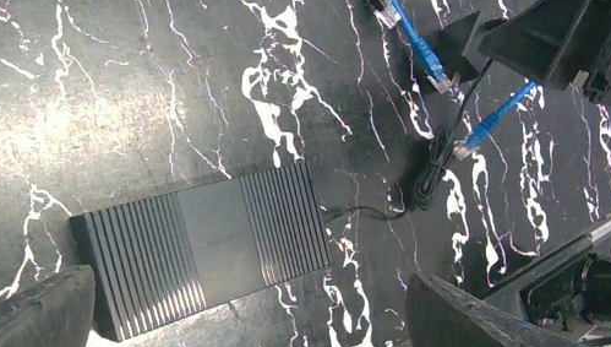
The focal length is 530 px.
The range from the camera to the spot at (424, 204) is 40.7 cm.
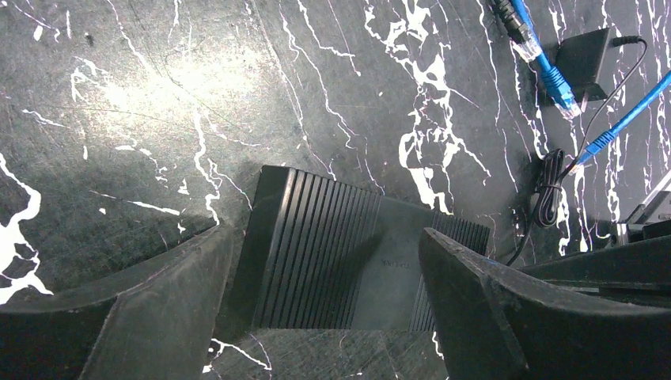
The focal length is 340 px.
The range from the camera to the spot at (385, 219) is 16.4 cm.
